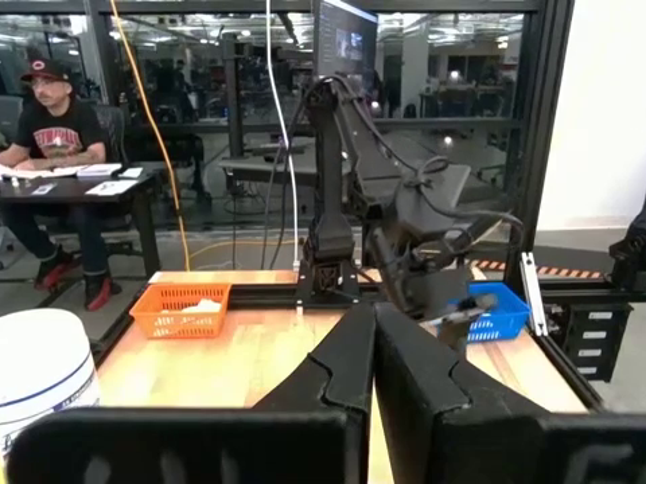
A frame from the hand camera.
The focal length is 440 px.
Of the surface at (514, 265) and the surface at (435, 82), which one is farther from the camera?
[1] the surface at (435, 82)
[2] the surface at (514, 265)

1

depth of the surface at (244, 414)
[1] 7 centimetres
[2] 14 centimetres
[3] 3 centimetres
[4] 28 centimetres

3

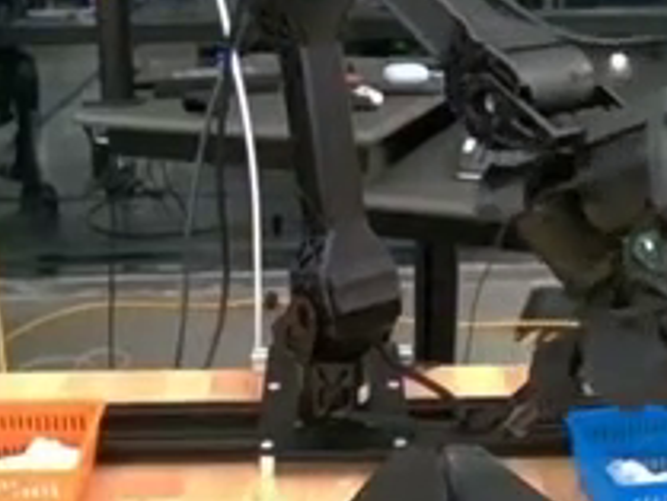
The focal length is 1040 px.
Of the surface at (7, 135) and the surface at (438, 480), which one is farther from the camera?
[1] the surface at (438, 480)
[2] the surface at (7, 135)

2

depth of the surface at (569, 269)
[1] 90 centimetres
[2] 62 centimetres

2

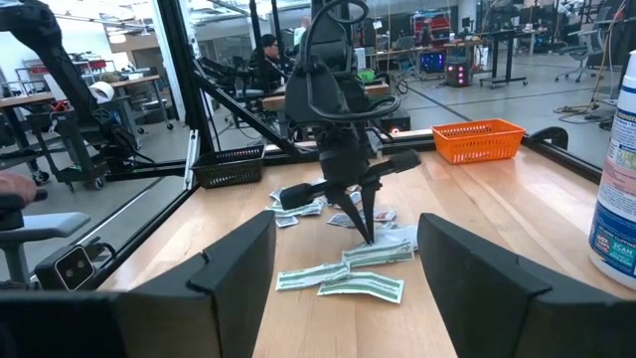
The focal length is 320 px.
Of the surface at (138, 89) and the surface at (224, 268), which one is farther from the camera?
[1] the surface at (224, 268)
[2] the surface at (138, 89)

2

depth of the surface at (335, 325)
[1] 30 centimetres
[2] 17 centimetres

1

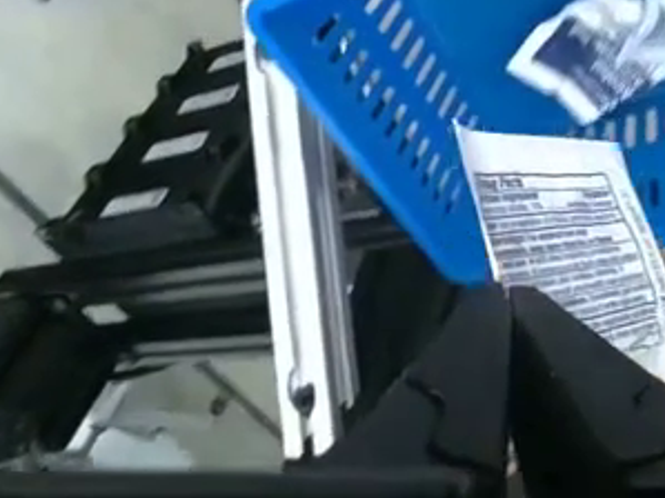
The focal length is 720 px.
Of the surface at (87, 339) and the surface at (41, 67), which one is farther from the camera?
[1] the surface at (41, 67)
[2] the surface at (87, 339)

1

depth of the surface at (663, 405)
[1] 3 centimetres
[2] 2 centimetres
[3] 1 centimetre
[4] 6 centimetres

4

